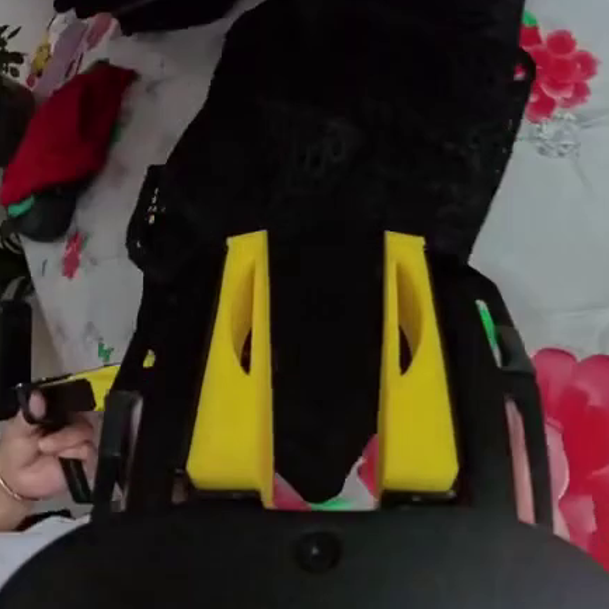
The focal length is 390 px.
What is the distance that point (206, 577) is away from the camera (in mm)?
47

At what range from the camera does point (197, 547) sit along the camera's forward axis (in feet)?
0.16

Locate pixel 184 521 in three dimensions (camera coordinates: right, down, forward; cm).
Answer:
(-1.7, 3.2, 5.3)

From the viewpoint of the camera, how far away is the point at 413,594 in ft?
0.14

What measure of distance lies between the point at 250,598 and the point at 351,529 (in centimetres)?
1.7

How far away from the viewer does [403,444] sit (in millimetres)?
68

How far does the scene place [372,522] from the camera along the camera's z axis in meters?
0.05

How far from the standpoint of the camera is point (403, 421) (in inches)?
2.81

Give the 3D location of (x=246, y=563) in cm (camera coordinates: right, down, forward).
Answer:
(-0.8, 3.5, 4.8)

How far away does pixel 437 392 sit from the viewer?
7.5 centimetres

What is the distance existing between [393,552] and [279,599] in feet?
0.05

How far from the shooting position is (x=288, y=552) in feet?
0.16

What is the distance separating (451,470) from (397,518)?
0.052ft

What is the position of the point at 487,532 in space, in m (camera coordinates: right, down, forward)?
(0.026, 0.033, 0.049)

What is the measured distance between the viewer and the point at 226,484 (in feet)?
0.21

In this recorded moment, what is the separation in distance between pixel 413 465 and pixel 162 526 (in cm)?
4.1
